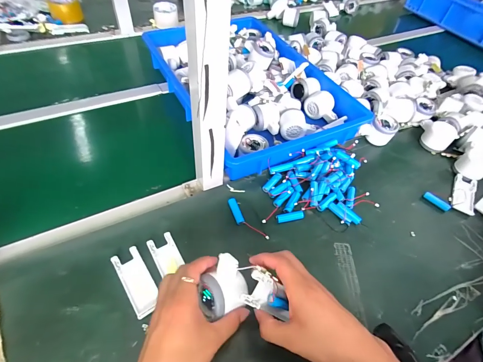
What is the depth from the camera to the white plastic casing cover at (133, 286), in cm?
40.6
